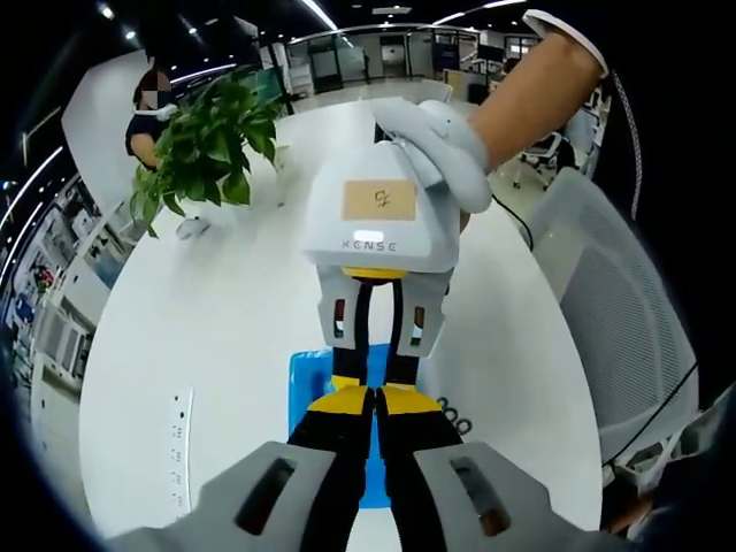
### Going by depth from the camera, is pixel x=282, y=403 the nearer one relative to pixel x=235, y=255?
Yes.

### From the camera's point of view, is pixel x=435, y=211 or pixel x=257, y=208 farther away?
Pixel x=257, y=208.

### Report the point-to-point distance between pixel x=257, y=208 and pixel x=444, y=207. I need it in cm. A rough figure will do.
Around 57 centimetres.

